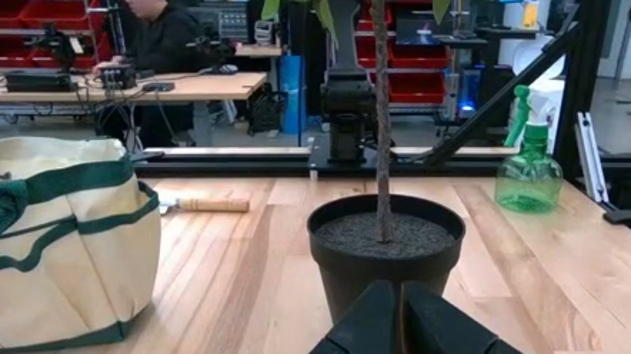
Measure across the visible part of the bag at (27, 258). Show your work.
True size ≈ 16.8 cm
Edge pixels: (27, 139), (27, 350)
Size in pixels = 350 − 139 = 211 px
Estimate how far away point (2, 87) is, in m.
1.928
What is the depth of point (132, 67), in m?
2.093
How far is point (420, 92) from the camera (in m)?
4.328
